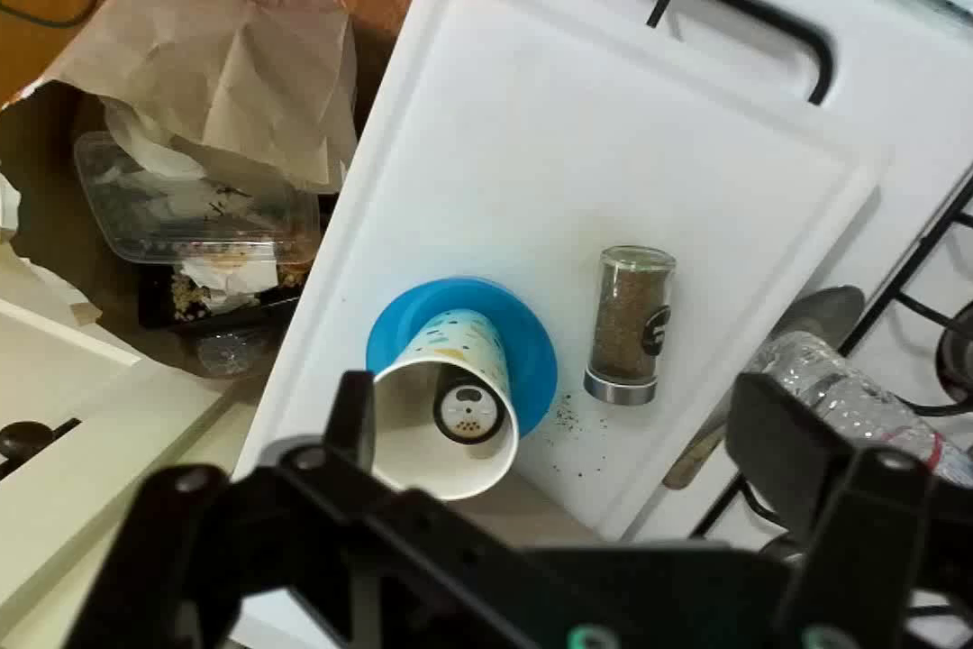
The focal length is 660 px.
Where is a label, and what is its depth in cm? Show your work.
Location: (658, 321)
Edges: (648, 354), (659, 307)
Span in the image = √((659 - 648)² + (354 - 307)²) = 48 px
Actual span ≈ 2.9 cm
Depth = focal length · actual span / span in the image = 660 · 2.9 / 48 = 39.9 cm
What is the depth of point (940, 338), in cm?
45.8
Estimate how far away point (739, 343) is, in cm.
42.8
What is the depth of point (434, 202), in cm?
42.0
